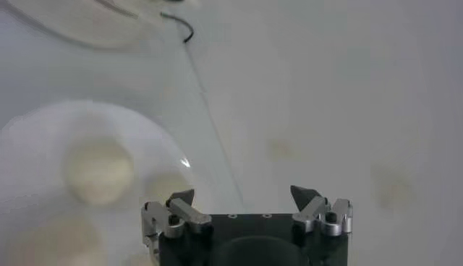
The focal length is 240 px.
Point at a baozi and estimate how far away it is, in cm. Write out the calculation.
Location: (98, 173)
Edge pixels: (75, 147), (122, 194)
Size in the image = √((122 - 75)² + (194 - 147)²) = 66 px
Actual size ≈ 8.3 cm
Depth = focal length · actual size / size in the image = 240 · 8.3 / 66 = 30.2 cm
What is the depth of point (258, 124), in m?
0.576
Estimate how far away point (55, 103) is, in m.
0.297
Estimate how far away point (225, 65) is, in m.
0.610
